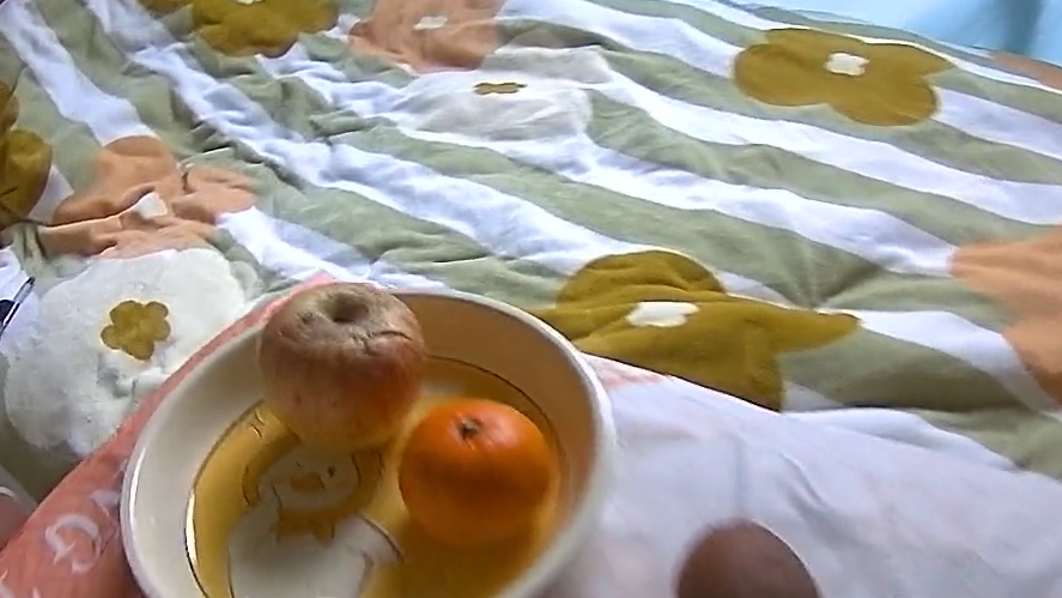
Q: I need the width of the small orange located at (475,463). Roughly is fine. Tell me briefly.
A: roughly 6 cm
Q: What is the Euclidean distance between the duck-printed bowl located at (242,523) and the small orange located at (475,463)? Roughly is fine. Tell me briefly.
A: Best guess: 11 cm.
